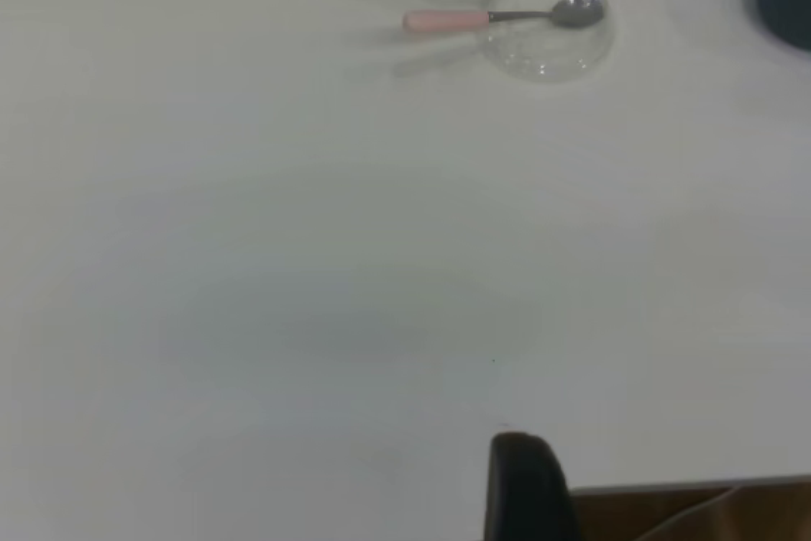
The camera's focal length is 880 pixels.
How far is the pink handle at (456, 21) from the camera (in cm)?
56.9
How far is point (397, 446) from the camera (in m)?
0.47
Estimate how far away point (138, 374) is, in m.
0.48
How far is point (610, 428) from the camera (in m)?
0.47
